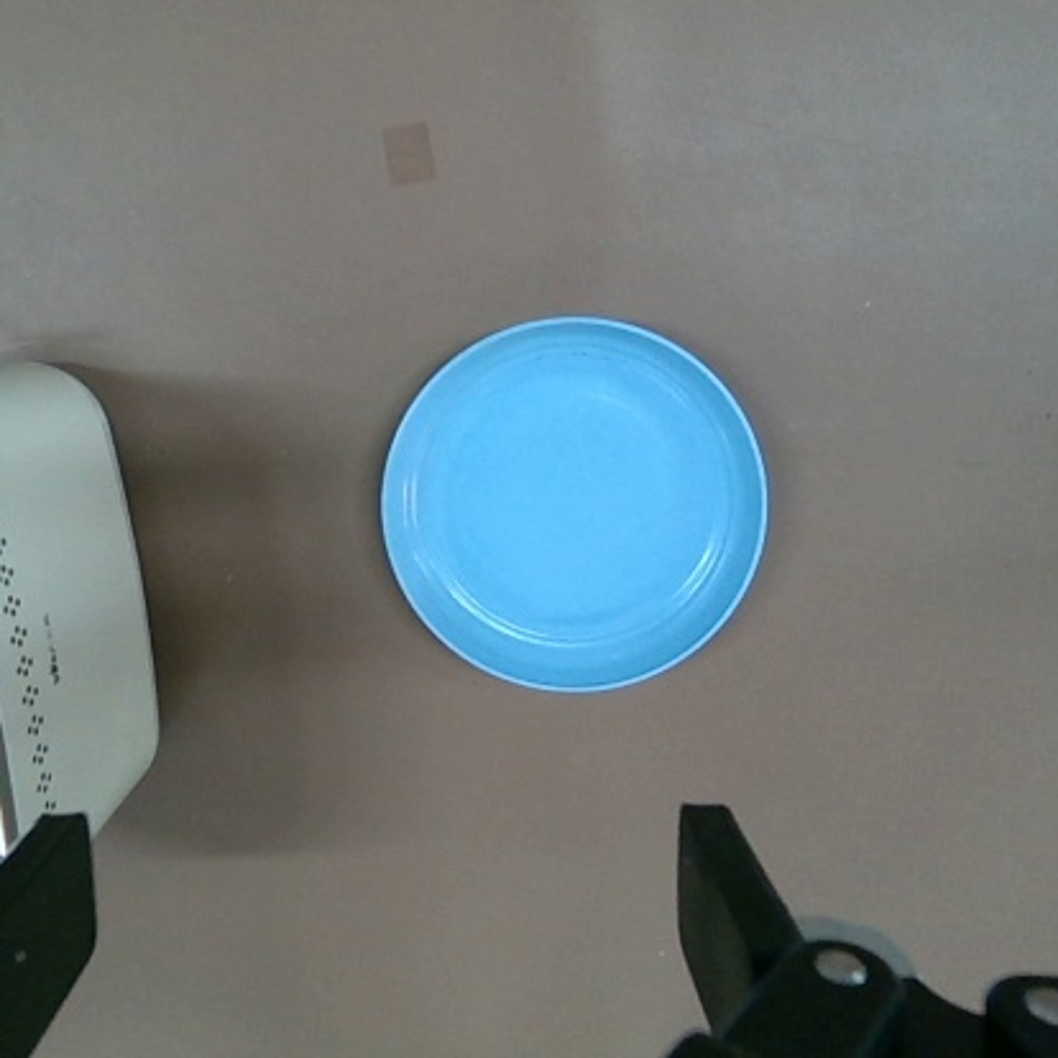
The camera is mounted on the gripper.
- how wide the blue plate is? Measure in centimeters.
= 19.9
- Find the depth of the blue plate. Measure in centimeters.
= 52.6
